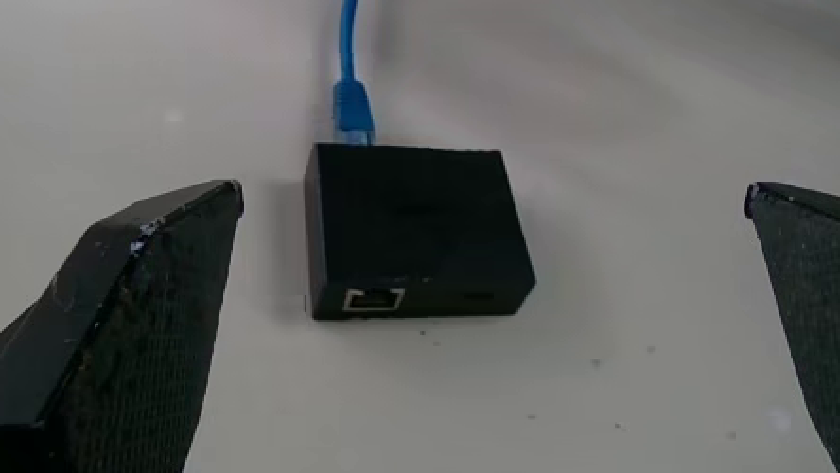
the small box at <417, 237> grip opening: 2.2 in.
